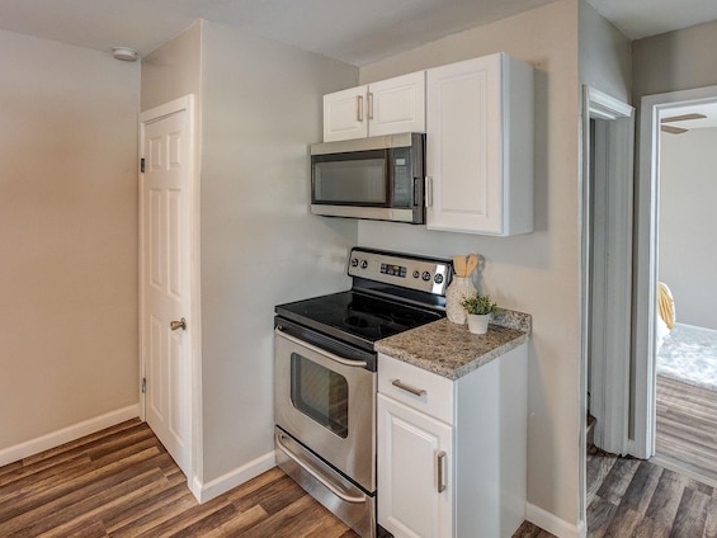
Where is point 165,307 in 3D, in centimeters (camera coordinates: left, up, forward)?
(111, -22, 253)

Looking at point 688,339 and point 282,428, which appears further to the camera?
point 688,339

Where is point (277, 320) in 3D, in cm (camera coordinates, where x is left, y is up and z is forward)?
(45, -29, 245)

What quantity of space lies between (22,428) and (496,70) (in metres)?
3.10

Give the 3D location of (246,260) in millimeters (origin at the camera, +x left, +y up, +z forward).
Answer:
(587, 43, 2317)

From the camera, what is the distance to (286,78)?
7.85 ft

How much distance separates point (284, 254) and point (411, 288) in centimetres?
74

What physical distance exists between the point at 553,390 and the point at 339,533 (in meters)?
1.18

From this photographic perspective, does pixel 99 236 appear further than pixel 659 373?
No

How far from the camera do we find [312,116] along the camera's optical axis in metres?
2.53

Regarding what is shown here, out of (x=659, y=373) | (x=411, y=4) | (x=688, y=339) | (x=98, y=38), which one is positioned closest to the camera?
(x=411, y=4)

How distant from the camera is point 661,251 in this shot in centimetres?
523

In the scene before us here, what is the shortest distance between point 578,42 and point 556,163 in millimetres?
486

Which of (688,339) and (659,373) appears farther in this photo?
(688,339)

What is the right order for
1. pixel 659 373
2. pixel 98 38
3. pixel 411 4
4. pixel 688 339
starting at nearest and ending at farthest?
pixel 411 4 → pixel 98 38 → pixel 659 373 → pixel 688 339

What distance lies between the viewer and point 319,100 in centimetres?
254

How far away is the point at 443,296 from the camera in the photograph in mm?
2303

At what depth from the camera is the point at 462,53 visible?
219 cm

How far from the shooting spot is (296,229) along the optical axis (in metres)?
2.52

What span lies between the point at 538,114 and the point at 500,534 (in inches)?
72.4

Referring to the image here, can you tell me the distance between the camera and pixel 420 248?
8.19ft

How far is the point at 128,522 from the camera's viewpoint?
207 cm

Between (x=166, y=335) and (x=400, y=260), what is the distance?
55.7 inches
